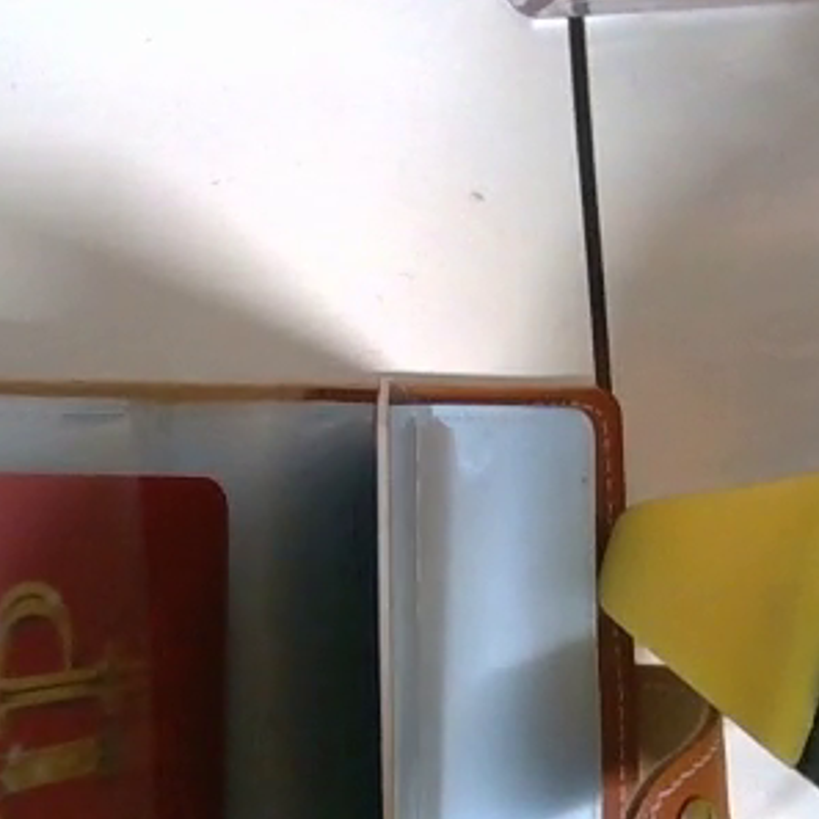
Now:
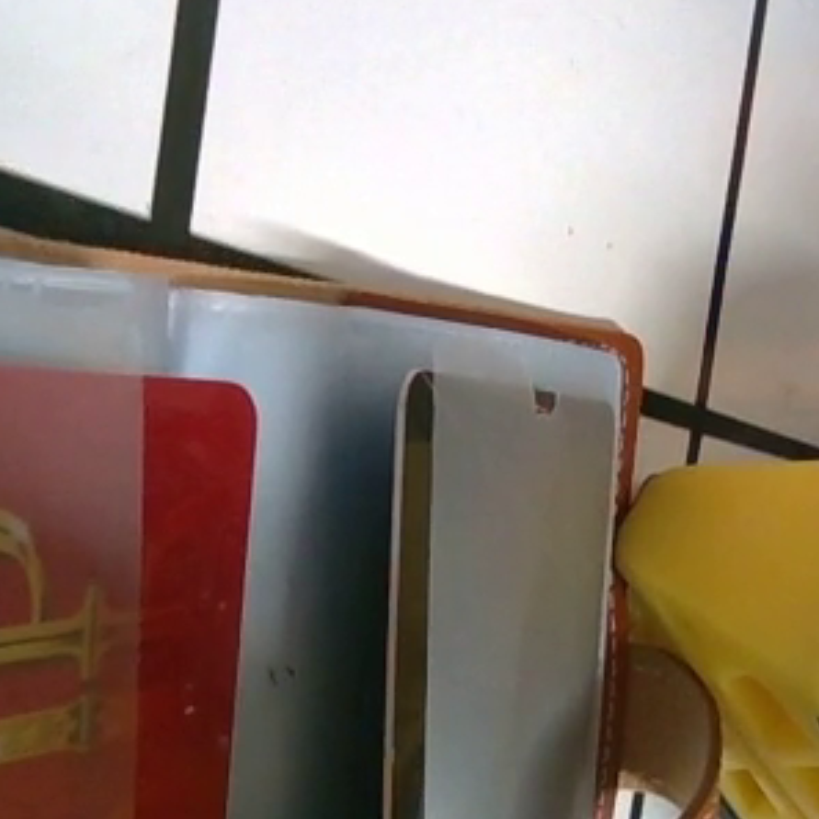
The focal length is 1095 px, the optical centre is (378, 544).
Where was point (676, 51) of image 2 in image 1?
[494, 257]
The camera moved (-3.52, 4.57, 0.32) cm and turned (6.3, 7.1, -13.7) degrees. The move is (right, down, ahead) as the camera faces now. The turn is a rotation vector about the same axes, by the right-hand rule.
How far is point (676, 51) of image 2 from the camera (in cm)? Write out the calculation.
In image 1: (494, 257)
Lens distortion: small
Without the rotation = (494, 257) rotated by (-6.3, -7.1, 13.7) degrees = (407, 402)
Disparity in y = 402 − 51 = 351 px
Pixels from centre = 402 − 544 = -142 px
Depth = (focal length × move down − pixels from centre × move ahead) / disparity = (1095 × 4.57 − (-142) × 0.32) / 351 = (5004.15 − (-45.44)) / 351 = 5049.59 / 351 = 14.4 cm
